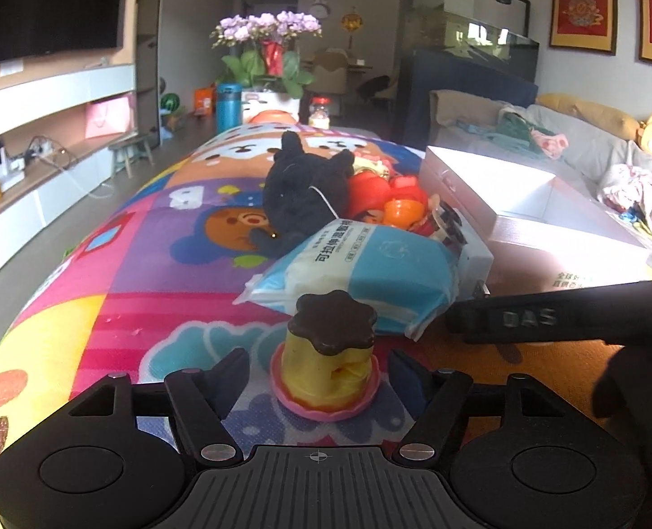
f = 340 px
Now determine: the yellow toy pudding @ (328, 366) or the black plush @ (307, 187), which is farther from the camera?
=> black plush
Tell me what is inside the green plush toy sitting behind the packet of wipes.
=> The plush toy behind the packet is black, not green, and nothing can be seen inside it.
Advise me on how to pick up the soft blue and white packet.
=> Grip it gently around the middle without squeezing hard
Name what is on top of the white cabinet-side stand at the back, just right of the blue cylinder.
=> a potted orchid with pale purple flowers
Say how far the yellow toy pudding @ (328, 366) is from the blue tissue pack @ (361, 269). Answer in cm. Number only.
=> 6.6
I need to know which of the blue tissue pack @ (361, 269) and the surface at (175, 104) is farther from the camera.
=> surface at (175, 104)
